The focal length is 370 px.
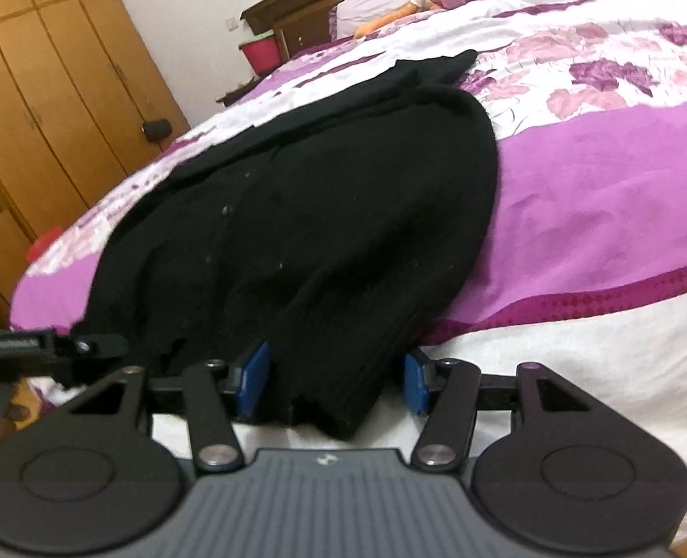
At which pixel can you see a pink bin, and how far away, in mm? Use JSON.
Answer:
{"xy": [262, 51], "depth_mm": 1969}

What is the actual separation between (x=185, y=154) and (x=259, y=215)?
49.8cm

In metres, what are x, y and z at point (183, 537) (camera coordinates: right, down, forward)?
(-0.021, 0.035, 0.038)

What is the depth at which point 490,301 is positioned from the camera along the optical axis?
0.147 metres

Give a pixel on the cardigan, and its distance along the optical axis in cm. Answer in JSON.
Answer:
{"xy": [322, 199], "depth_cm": 24.0}

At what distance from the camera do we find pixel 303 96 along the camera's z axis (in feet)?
1.865

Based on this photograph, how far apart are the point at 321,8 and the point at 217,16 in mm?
828

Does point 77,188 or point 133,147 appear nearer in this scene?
point 77,188

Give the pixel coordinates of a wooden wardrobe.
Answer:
(22, 74)

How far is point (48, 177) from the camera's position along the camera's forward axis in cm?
161.5

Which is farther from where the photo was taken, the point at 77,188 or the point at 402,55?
the point at 77,188

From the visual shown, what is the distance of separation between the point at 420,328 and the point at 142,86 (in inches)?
118.36

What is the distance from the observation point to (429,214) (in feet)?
0.581

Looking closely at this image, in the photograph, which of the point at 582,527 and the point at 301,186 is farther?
the point at 301,186

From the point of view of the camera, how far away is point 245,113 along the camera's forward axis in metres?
0.658

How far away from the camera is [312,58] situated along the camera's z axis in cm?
156.2

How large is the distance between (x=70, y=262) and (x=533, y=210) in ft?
2.045

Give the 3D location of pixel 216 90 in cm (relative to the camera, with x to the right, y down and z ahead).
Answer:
(-96.0, -143.2, 245.9)

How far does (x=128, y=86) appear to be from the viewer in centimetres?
212.7

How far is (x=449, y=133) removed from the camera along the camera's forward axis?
0.234 metres
